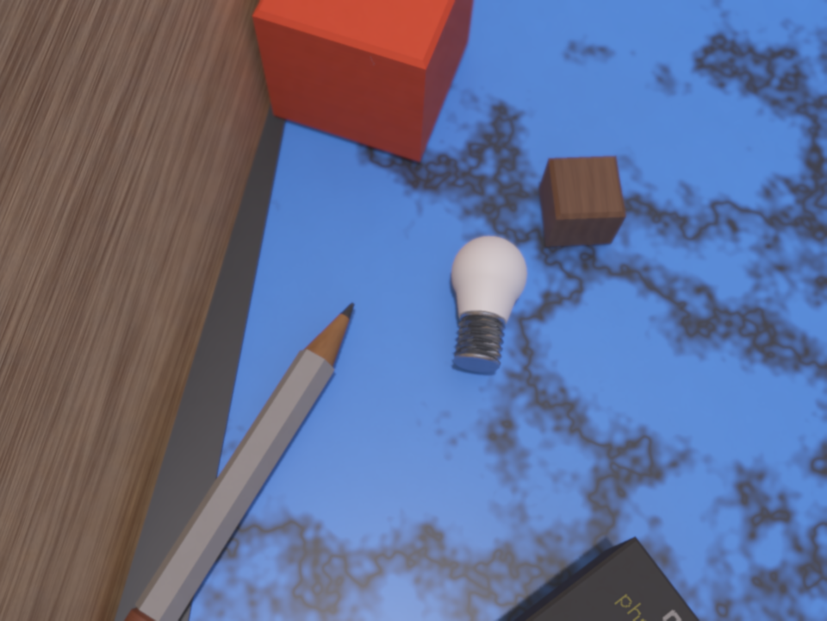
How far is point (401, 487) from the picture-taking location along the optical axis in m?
0.211

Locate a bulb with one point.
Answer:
(485, 299)

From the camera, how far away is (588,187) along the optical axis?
8.75 inches

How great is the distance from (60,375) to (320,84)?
0.361 ft

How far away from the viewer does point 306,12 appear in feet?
0.677

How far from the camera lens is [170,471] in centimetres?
21.0

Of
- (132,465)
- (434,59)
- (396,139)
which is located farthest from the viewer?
(396,139)

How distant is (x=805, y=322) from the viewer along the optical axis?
23.0cm

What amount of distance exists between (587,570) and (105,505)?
10.1 centimetres

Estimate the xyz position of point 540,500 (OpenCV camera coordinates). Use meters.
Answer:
(0.031, 0.046, 0.211)

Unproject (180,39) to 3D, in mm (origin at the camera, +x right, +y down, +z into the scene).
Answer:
(-46, -53, 170)

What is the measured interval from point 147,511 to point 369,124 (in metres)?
0.113

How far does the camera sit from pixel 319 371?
21.1 cm

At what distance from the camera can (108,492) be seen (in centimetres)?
17.9

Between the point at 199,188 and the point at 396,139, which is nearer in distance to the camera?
the point at 199,188

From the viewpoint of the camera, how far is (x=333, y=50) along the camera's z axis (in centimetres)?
20.9

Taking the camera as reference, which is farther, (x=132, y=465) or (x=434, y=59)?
(x=434, y=59)

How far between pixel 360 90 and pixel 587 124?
70mm
